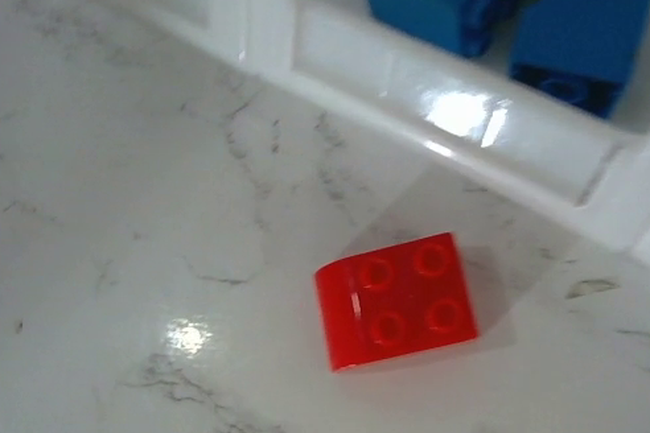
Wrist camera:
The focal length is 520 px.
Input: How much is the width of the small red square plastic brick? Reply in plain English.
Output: roughly 31 millimetres
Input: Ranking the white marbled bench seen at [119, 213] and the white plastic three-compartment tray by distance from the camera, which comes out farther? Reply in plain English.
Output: The white marbled bench is further away.
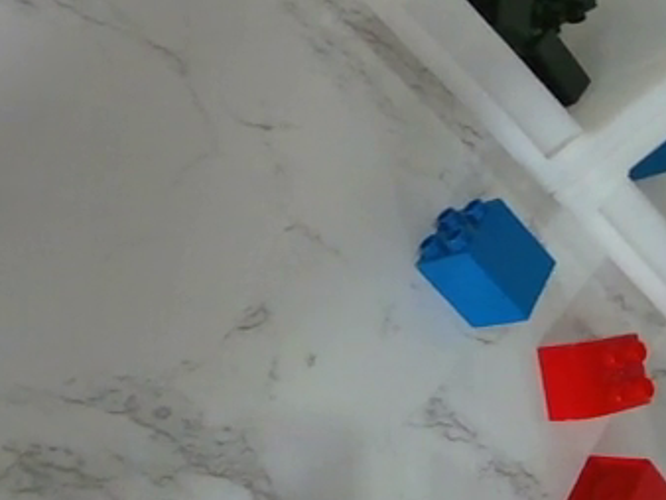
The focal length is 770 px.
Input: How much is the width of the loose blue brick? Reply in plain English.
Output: roughly 52 millimetres
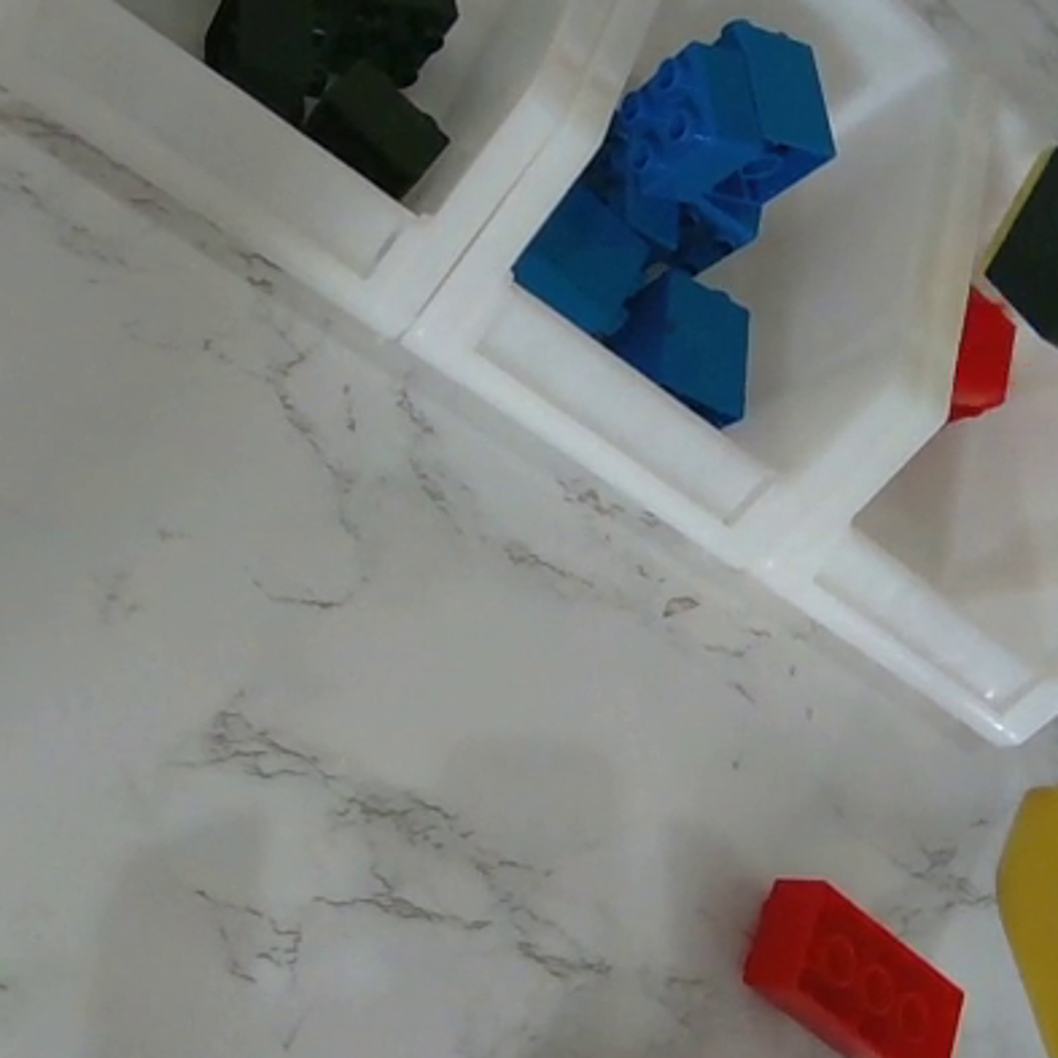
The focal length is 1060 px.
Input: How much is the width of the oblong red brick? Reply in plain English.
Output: roughly 35 millimetres
